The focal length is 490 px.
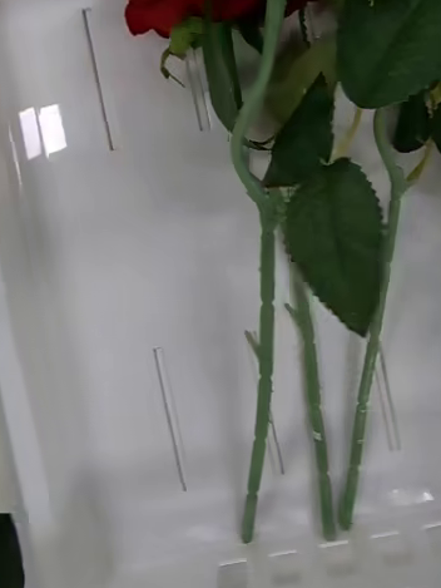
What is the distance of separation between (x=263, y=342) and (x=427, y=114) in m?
0.133

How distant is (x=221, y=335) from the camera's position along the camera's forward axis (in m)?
0.250

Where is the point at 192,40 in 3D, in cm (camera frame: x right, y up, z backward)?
(-1.2, 10.3, -19.8)

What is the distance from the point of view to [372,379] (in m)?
0.246

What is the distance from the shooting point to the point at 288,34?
0.793 ft

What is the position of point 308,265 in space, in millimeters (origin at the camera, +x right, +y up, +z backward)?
(33, 11, -182)

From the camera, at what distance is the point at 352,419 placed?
0.247 metres

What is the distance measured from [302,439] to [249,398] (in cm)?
3.4

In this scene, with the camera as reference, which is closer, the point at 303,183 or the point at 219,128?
the point at 303,183

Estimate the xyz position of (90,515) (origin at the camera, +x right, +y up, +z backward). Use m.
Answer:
(-0.066, -0.112, -0.251)

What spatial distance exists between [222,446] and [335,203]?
5.48 inches

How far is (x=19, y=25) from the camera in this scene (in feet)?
0.818

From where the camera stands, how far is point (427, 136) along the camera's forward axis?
0.755 feet

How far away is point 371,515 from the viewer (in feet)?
0.808

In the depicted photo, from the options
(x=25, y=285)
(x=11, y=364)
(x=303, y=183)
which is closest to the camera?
(x=303, y=183)

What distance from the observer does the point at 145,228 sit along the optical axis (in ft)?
0.818

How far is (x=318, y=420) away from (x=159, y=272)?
0.109m

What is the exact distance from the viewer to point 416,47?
169mm

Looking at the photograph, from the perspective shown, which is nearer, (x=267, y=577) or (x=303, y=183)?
(x=303, y=183)

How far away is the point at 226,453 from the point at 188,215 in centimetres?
12.2

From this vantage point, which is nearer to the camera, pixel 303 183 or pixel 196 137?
pixel 303 183

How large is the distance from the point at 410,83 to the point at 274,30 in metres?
0.052

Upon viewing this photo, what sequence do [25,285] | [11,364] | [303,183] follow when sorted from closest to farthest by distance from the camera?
[303,183]
[11,364]
[25,285]
